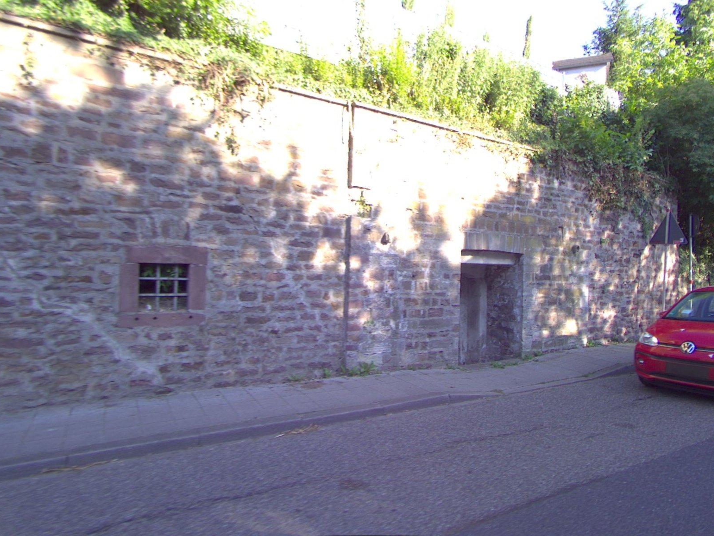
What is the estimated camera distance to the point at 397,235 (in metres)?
6.77

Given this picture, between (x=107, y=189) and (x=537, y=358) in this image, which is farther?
(x=537, y=358)

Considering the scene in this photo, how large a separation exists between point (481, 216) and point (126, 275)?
5.54m

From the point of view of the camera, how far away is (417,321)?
6.97 meters

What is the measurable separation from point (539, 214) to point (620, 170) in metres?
2.85

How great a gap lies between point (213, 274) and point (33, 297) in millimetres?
1792

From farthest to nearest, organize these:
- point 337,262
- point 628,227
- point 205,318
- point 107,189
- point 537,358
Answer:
point 628,227 > point 537,358 > point 337,262 > point 205,318 > point 107,189

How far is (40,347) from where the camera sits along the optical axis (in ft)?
15.5

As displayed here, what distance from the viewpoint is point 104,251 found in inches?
194

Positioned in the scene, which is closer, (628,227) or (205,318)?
(205,318)

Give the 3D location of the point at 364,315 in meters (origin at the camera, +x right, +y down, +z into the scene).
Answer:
(0.11, 0.68, 6.55)

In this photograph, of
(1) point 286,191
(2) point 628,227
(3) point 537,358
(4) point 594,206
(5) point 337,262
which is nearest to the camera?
(1) point 286,191

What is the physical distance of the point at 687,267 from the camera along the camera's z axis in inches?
472

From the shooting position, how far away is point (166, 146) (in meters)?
5.22

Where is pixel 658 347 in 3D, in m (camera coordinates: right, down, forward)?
(4.28, 1.08, 6.08)

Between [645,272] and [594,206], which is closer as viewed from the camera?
[594,206]

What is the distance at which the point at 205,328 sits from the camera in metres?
5.49

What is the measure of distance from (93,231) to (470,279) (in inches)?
272

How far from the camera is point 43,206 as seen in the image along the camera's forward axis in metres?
4.66

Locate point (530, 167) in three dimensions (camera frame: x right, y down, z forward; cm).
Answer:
(332, -184, 828)

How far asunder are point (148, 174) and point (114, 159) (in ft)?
1.19

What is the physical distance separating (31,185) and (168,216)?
4.24 feet

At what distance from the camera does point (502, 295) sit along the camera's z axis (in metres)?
8.65
